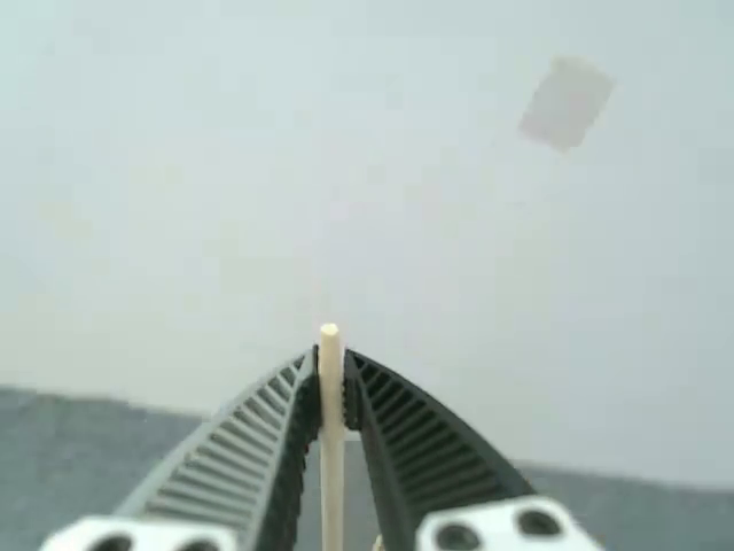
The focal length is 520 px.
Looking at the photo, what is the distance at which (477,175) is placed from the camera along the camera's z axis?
42.9 cm

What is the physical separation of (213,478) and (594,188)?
437mm

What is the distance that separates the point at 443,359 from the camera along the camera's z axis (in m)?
0.52

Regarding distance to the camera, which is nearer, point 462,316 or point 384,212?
point 384,212

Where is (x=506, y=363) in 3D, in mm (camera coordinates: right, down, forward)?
(145, 89, 532)

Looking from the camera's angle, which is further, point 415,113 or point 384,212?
point 384,212

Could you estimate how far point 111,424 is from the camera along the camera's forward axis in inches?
18.56

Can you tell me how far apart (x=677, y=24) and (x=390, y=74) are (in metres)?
0.22

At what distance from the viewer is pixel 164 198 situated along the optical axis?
410mm

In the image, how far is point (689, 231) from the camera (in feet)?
1.56

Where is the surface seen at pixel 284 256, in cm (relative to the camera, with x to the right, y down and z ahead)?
(-6.9, -1.7, 44.5)

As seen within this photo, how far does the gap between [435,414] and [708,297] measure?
0.53 meters

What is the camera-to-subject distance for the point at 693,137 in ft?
1.41

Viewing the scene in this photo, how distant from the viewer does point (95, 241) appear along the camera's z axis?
421 millimetres

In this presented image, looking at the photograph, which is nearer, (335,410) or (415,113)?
(335,410)

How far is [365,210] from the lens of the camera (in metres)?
0.43

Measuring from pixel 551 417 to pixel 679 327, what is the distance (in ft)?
0.53
